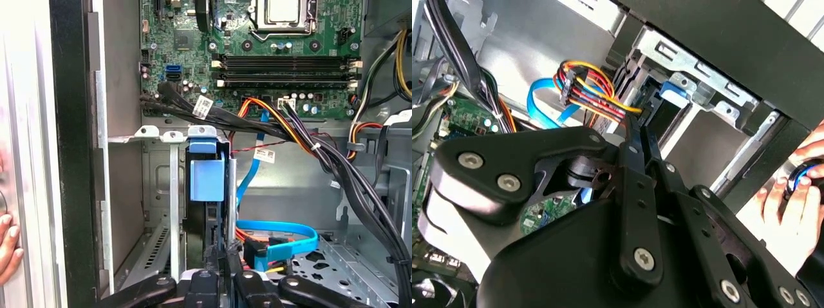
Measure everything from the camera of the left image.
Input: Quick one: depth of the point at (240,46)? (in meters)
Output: 0.284 meters
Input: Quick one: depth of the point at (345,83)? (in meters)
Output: 0.272 meters
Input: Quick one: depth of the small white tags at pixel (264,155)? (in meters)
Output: 0.258 meters
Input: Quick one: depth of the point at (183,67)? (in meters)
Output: 0.288 meters
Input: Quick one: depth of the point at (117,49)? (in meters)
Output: 0.226 meters
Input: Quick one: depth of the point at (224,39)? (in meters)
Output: 0.283 meters
